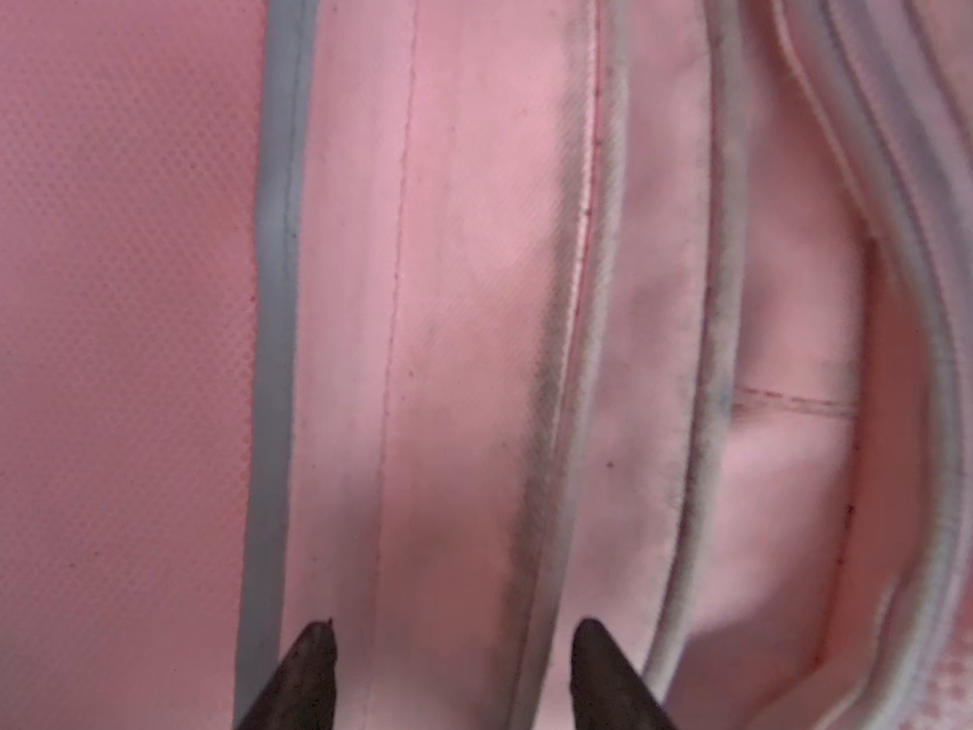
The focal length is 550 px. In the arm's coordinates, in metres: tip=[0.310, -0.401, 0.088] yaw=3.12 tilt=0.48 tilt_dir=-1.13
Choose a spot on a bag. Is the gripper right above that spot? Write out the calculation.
Bag: pixel (58, 286)
Where the gripper would land: (451, 628)
Gap right in the image ≈ -0.078 m
Gap up in the image ≈ 0.059 m
Image right, in the arm's axes = (cos(yaw), sin(yaw)) = (cos(3.12), sin(3.12)) = (-1.000, 0.022)
Image up, in the arm's axes = (-sin(yaw), cos(yaw)) = (-0.022, -1.000)
Move = gap right × image right + gap up × image up = -0.078 × (-1.000, 0.022) + 0.059 × (-0.022, -1.000) = (0.077, -0.061) m
Target = tip + move = (0.310, -0.401) + (0.077, -0.061) = (0.387, -0.462) m
Distance to move = √(0.077² + (-0.061)²) = 0.098 m
Lined up (within 0.02 m)? 0.098 ≥ 0.02, so no
